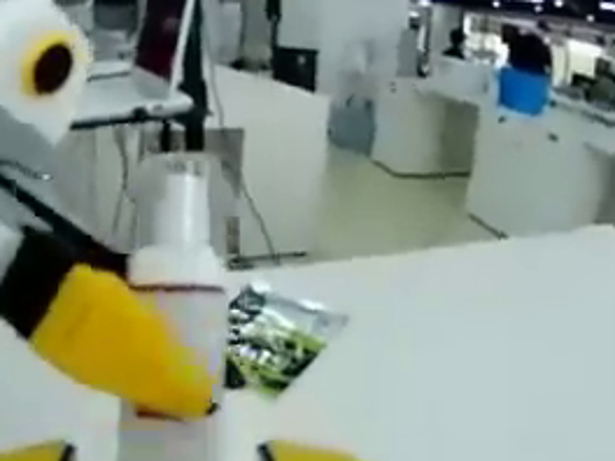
The estimated depth of the surface at column 290, row 369 from the camera is 0.4 metres.
The estimated depth of the surface at column 455, row 213 from the camera is 3.1 metres.
The estimated depth of the surface at column 429, row 182 from the camera is 3.7 metres.
The estimated depth of the surface at column 208, row 459 from the camera is 0.1 metres.
The estimated depth of the surface at column 362, row 75 from the camera is 4.2 metres.
The estimated depth of the surface at column 241, row 259 from the camera is 2.2 metres.
The estimated distance from the surface at column 290, row 369 to the surface at column 208, row 459 is 0.3 metres.
The surface at column 457, row 224 lies at roughly 2.9 metres from the camera.
